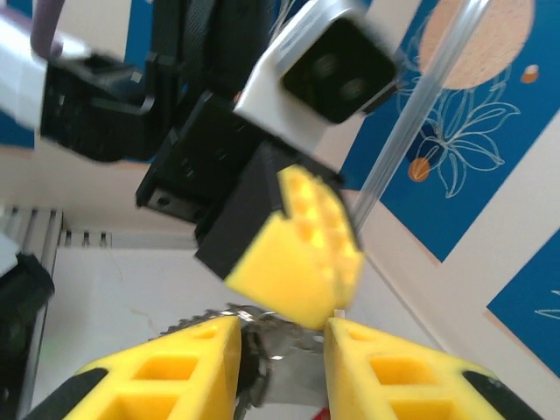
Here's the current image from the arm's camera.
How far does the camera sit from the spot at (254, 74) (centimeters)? about 16.1 centimeters
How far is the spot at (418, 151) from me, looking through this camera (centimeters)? about 84.3 centimeters
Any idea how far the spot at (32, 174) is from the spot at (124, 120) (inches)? about 20.4 inches
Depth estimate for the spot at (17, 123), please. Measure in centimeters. about 54.7 centimeters
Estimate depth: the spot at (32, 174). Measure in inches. about 23.8 inches
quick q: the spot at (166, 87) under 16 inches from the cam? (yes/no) yes
